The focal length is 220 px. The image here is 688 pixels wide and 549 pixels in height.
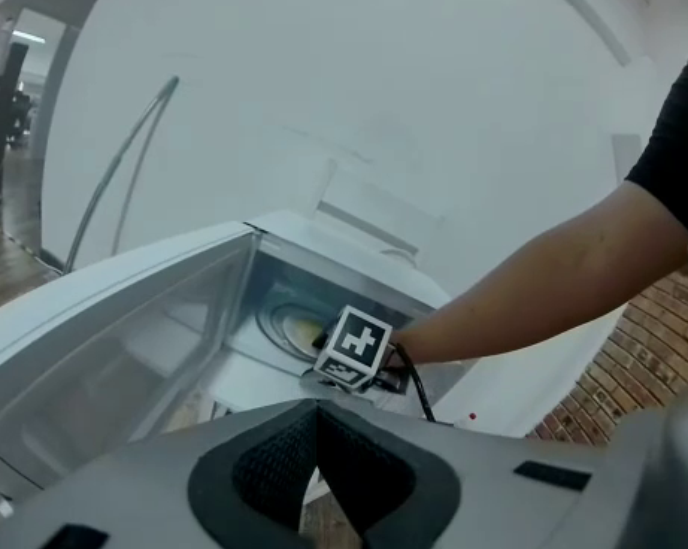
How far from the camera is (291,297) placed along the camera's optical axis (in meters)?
0.587

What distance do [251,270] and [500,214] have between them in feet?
2.439

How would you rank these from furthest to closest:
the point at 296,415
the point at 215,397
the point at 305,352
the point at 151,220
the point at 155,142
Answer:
1. the point at 151,220
2. the point at 155,142
3. the point at 305,352
4. the point at 215,397
5. the point at 296,415

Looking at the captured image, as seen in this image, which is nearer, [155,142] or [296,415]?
[296,415]

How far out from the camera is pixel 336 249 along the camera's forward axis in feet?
1.319

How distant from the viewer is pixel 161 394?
0.191 metres

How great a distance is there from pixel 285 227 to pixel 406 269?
1.185ft

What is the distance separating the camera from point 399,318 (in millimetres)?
388

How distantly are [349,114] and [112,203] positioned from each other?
852mm

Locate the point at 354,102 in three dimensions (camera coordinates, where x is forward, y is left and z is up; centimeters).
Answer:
(54.0, -4.0, 46.8)

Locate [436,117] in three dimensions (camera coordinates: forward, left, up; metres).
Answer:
(0.561, -0.270, 0.444)

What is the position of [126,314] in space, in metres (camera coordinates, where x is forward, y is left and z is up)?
(0.097, 0.130, -0.022)

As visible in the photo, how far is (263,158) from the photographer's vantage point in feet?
1.863

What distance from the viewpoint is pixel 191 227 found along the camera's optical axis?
60.8cm

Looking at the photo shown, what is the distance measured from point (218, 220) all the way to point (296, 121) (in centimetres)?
36.1

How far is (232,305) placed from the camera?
1.096 ft

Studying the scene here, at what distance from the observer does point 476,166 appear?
1.990 ft

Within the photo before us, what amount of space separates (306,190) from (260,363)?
18.09 inches

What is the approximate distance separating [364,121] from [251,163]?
33.1 centimetres

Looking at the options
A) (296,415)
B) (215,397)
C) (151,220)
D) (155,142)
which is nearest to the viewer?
(296,415)

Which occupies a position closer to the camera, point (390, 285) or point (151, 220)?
point (390, 285)

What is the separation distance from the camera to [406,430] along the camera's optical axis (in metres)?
0.076

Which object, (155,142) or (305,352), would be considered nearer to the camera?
(305,352)
